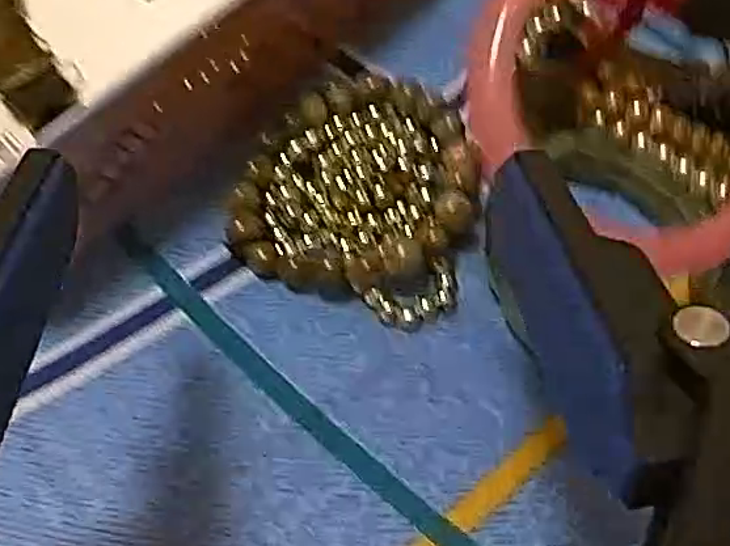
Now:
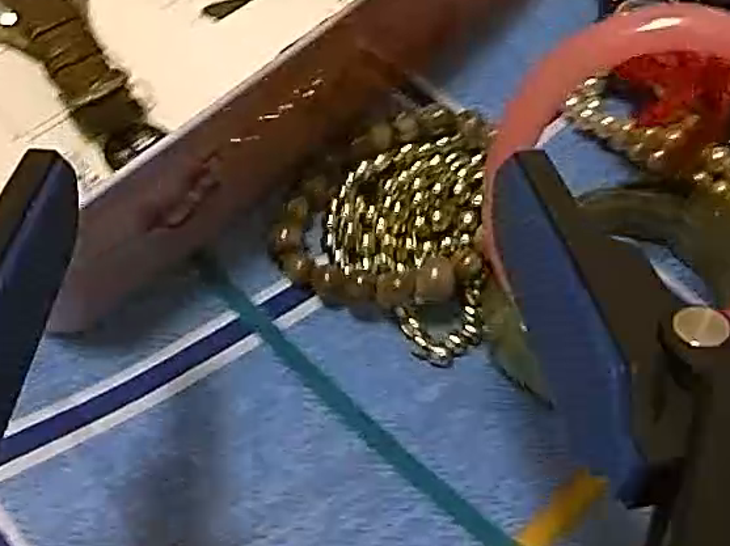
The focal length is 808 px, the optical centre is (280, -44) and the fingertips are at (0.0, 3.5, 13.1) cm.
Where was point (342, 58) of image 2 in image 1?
[265, 29]
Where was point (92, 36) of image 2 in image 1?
[23, 19]
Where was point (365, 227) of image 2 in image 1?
[304, 204]
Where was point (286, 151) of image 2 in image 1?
[208, 124]
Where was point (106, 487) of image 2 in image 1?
[34, 465]
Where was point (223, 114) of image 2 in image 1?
[137, 88]
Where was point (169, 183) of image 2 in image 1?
[85, 159]
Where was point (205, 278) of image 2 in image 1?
[129, 252]
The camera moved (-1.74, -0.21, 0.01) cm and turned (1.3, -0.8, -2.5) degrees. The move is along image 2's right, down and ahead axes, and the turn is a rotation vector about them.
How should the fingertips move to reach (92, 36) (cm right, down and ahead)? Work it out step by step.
In image 1: (23, 19)
Lens distortion: too large to triangulate
Depth ≈ 20.9 cm
Right of the camera = (x − centre x) × depth ÷ focal length = (92 − 280) × 20.9 ÷ 808 = -4.9 cm
Down from the camera = (y − centre y) × depth ÷ focal length = (36 − (-44)) × 20.9 ÷ 808 = 2.1 cm
Offset = (right, down, depth) − fingertips = (-4.9, 2.1, 20.9) − (0.0, 3.5, 13.1) = (-4.9, -1.4, 7.8) cm
If I closed now, would that point be between the fingertips? no
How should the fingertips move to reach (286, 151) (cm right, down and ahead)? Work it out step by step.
In image 1: (208, 124)
Lens distortion: small
With the camera's turn undone = (208, 124) rotated by (-1.3, 0.8, 2.5) degrees = (211, 140)
Parallax in x = 211 − 286 = -75 px
Pixels from centre = 211 − 280 = -69 px
Depth = (focal length × move right − pixels from centre × move ahead) ÷ parallax = (808 × (-1.74) − (-69) × 0.01) ÷ (-75) = (-1405.92 − (-0.69)) ÷ (-75) = -1405.23 ÷ (-75) = 18.7 cm
Right of the camera = (x − centre x) × depth ÷ focal length = (286 − 280) × 18.7 ÷ 808 = 0.1 cm
Down from the camera = (y − centre y) × depth ÷ focal length = (151 − (-44)) × 18.7 ÷ 808 = 4.5 cm
Offset = (right, down, depth) − fingertips = (0.1, 4.5, 18.7) − (0.0, 3.5, 13.1) = (0.1, 1.0, 5.6) cm
If I closed now, would that point be between the fingertips? no
